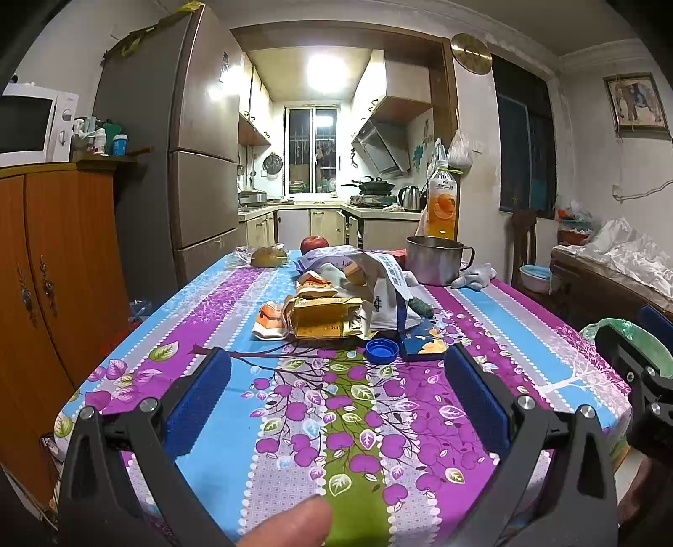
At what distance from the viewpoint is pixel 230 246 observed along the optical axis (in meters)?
1.176

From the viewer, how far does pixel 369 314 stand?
32.8 cm

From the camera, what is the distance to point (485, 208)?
59.27 inches

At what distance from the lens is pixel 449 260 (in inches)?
20.85

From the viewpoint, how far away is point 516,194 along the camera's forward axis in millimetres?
1565

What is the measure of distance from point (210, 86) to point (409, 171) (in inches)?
76.72

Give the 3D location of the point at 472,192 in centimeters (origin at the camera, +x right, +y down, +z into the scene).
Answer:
(87.7, -55.7, 146.5)

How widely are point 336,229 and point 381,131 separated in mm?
1357

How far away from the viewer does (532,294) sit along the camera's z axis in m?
1.359

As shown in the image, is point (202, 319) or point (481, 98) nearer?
point (202, 319)

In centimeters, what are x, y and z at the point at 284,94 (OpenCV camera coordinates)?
(-73.4, -248.2, 279.3)

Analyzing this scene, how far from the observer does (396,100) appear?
5.144 ft

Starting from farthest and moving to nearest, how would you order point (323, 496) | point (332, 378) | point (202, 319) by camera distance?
point (202, 319) > point (332, 378) > point (323, 496)

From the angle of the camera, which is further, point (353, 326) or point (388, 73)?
point (388, 73)

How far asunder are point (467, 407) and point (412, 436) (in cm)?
13.3

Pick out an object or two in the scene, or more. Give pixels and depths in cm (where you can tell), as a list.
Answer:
- wooden cabinet (46, 274)
- purple-and-blue floral cloth (294, 404): 22.1 cm
- green-lined bin (646, 342)
- white-and-blue bag (389, 295): 32.1 cm
- flat dark blue packet (423, 347): 29.0 cm
- orange-white wrapper (268, 322): 35.2 cm

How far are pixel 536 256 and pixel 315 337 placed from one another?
7.048 ft

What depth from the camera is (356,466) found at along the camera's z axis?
15.9cm
